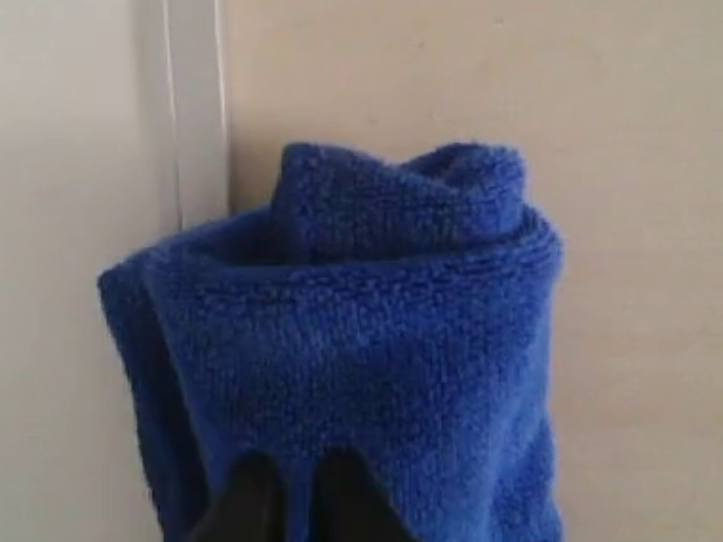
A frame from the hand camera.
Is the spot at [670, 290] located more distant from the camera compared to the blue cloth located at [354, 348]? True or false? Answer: True.
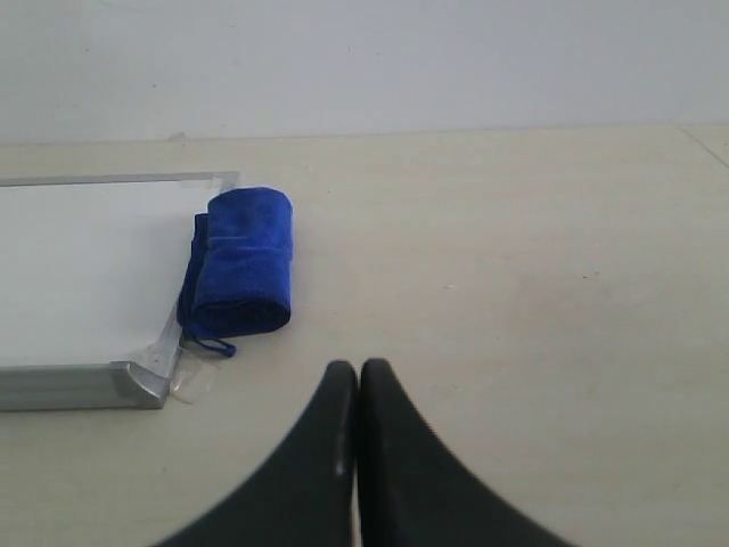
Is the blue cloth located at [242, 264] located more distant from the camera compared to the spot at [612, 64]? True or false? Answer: False.
